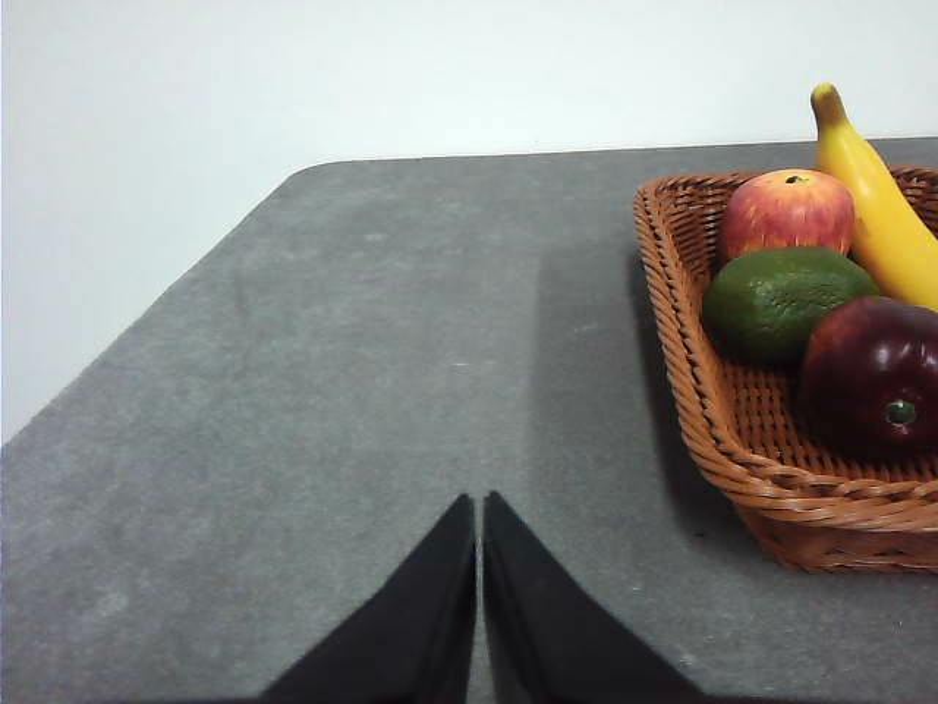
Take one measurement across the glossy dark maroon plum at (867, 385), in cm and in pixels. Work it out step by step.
True size ≈ 6.5 cm
Opposite edges: (867, 296), (867, 458)
Apparent size = 458 - 296 = 162 px
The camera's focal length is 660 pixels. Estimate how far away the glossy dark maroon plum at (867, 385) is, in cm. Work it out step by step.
Depth = focal length * true size / apparent size = 660 * 6.5 / 162 = 26.5 cm
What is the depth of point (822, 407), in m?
0.27
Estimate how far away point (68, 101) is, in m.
0.71
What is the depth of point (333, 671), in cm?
7.2
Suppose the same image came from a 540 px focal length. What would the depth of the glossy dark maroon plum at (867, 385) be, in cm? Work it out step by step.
Depth = focal length * true size / apparent size = 540 * 6.5 / 162 = 21.7 cm
